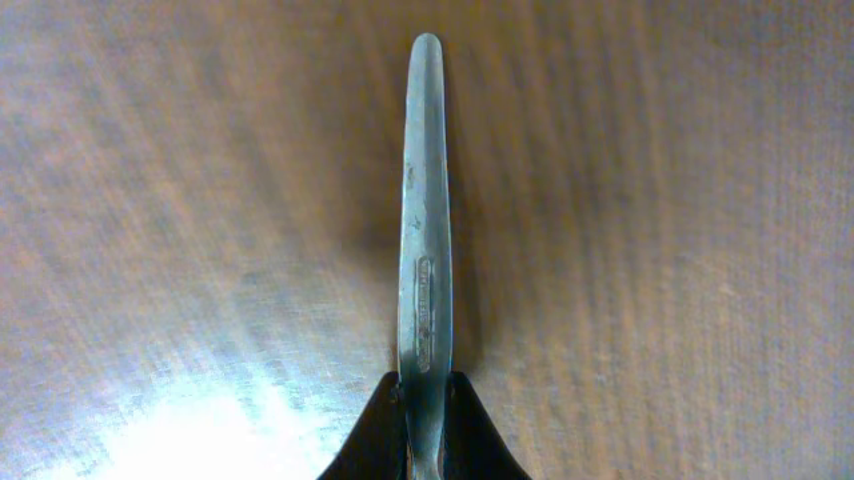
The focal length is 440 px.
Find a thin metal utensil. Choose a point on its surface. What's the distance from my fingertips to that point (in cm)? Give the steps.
Where the fingertips would meet: pixel (423, 394), depth ≈ 9.5 cm
Thin metal utensil: pixel (424, 315), depth ≈ 9.0 cm
Ahead = object depth - fingertip depth = 9.0 - 9.5 = -0.5 cm
Right of the fingertips ≈ 0.0 cm
Down from the fingertips ≈ -1.8 cm
Total distance = √(ahead² + right² + down²) = √((-0.5)² + 0.0² + (-1.8)²) = 1.9 cm
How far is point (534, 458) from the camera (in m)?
0.112
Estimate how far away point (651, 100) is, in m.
0.089
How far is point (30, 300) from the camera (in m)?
0.085
